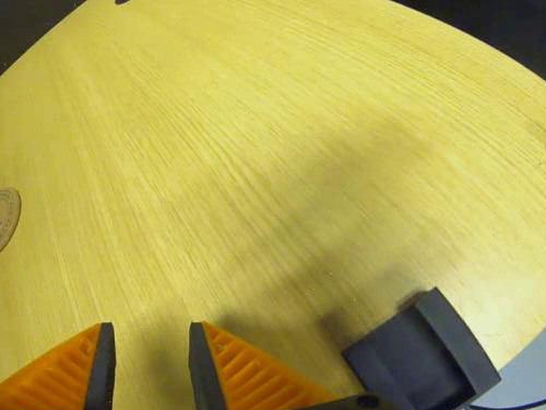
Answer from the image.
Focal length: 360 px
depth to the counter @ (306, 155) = 20.9 cm
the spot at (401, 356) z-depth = 13.2 cm
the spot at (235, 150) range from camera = 22.9 cm
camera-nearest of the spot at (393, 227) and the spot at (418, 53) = the spot at (393, 227)
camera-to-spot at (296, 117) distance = 22.2 cm
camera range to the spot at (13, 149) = 32.9 cm
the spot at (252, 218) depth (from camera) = 20.5 cm
